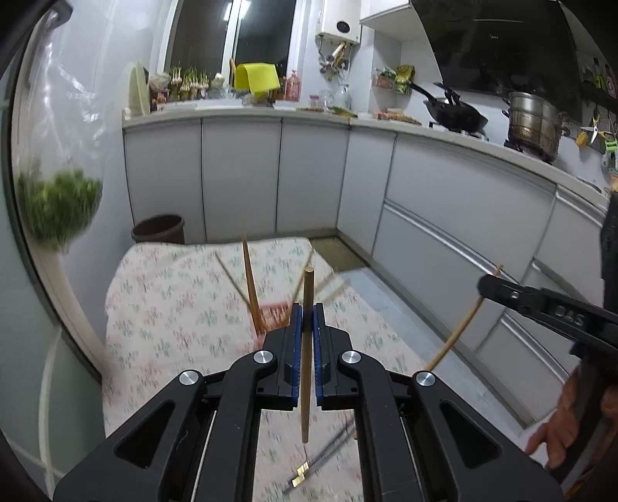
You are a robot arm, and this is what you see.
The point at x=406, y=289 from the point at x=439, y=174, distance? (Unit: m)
0.52
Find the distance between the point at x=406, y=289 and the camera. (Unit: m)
1.01
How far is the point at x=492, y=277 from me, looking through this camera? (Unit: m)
0.14
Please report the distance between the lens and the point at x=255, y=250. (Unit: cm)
73
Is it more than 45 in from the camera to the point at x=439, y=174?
no
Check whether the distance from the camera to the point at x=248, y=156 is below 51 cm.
no
